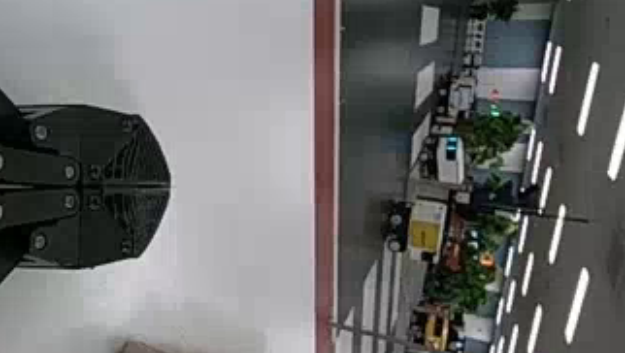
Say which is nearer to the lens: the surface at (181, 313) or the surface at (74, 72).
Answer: the surface at (74, 72)
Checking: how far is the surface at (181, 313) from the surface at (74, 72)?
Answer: 7.2 in
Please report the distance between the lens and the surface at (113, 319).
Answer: 9.5 in
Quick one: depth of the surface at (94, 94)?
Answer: 8.5 in
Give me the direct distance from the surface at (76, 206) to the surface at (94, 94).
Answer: 3.0 in
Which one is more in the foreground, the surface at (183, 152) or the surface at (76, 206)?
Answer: the surface at (76, 206)
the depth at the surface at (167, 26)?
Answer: 10.2 in
